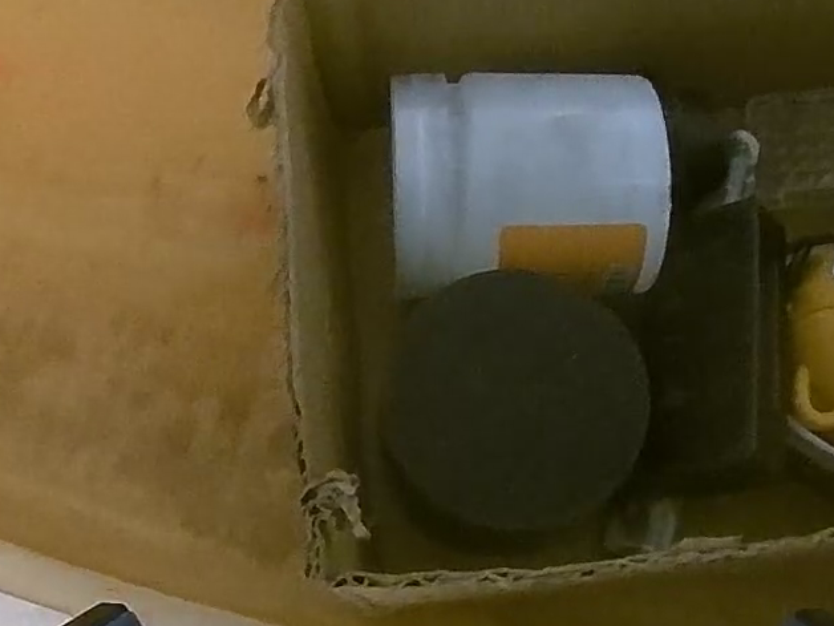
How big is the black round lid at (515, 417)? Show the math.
Actual size ~ 5.6 cm
Endpoints: (491, 534), (545, 277)
Apparent size = sqrt((545 - 491)**2 + (534 - 277)**2) = 263 px
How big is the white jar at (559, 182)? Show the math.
Actual size ~ 6.1 cm
Endpoints: (393, 185), (670, 181)
Apparent size = sqrt((670 - 393)**2 + (185 - 181)**2) = 277 px
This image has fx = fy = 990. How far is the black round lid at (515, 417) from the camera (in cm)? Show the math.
Distance = focal length * actual size / apparent size = 990 * 5.6 / 263 = 21.1 cm
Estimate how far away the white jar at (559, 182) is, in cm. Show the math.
Distance = focal length * actual size / apparent size = 990 * 6.1 / 277 = 21.8 cm
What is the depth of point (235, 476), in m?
0.247
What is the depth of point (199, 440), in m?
0.249
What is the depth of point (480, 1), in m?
0.213
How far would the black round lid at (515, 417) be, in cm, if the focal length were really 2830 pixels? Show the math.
Distance = focal length * actual size / apparent size = 2830 * 5.6 / 263 = 60.3 cm
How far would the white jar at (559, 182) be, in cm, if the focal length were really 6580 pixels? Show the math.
Distance = focal length * actual size / apparent size = 6580 * 6.1 / 277 = 144.9 cm
